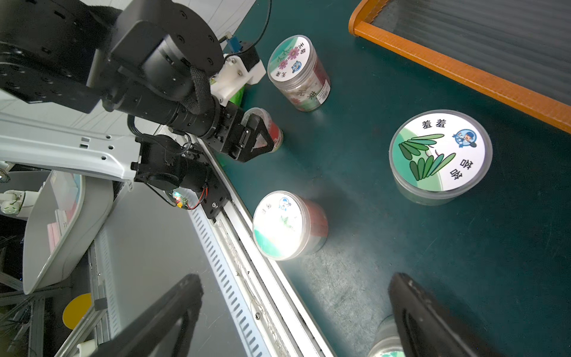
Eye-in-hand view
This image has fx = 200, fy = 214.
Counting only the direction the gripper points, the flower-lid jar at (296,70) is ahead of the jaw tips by 27.9 cm.
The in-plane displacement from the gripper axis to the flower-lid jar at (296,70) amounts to 0.3 cm right and 8.2 cm up.
